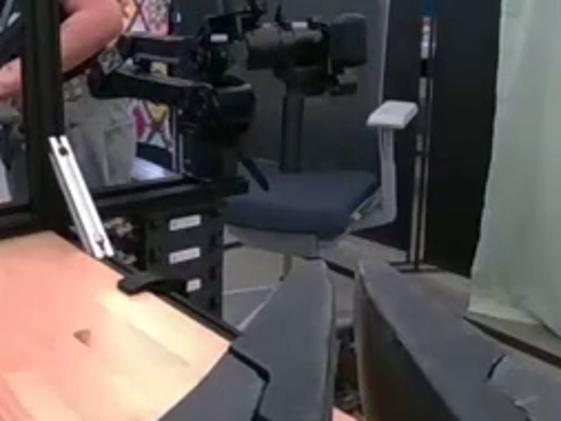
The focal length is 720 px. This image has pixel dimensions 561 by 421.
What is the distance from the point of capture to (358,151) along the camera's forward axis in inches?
79.96

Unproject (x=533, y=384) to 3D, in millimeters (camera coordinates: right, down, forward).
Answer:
(24, 16, 69)

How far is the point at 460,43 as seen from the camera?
90.67 inches

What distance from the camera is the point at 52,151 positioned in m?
0.788

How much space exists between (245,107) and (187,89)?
3.10 inches

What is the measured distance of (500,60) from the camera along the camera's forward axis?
2.176 m

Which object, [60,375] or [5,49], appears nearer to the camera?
[60,375]

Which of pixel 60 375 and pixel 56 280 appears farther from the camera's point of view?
pixel 56 280

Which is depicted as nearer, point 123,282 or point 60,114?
point 123,282

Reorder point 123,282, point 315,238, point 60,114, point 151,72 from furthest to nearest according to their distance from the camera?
point 315,238, point 151,72, point 60,114, point 123,282

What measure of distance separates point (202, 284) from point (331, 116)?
1.132 metres

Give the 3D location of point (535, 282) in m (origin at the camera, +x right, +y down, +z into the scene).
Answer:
(0.768, 0.214, 2.187)

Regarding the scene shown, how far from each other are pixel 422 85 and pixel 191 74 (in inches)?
63.05

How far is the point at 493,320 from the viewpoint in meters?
2.305

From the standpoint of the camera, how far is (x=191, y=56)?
3.081 feet

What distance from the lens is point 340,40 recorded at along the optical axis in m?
0.924

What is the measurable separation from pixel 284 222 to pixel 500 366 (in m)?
1.794

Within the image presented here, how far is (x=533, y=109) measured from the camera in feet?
6.824

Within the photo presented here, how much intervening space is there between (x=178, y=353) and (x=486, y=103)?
6.327ft

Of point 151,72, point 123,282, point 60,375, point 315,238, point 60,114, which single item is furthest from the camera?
point 315,238

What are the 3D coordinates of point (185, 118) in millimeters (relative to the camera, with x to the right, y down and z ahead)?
(-127, -123, 949)

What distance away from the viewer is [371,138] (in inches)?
79.12
